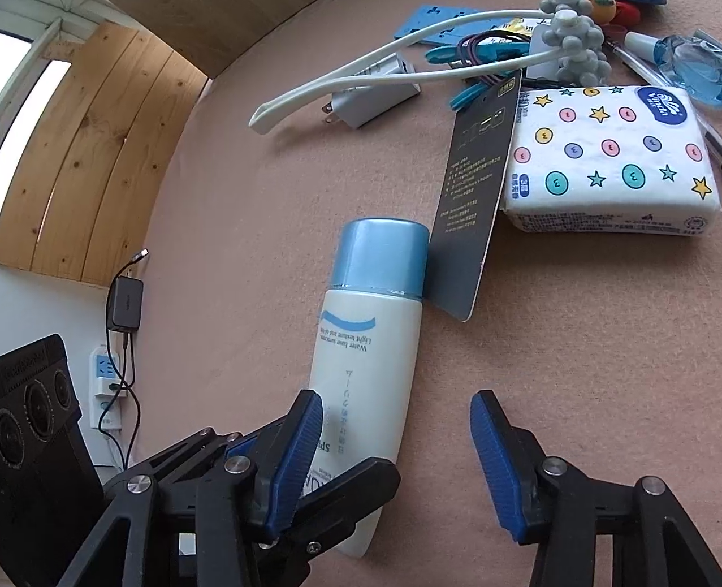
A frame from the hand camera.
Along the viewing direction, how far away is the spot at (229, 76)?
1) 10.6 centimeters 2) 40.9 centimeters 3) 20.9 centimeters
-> 2
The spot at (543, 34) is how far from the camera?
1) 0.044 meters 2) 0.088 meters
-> 2
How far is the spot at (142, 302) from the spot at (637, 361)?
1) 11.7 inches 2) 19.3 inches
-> 2
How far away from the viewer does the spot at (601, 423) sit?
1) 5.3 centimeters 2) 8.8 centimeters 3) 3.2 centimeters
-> 2
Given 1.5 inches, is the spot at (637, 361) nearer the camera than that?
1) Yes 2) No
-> 2
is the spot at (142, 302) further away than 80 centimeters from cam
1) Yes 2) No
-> 2
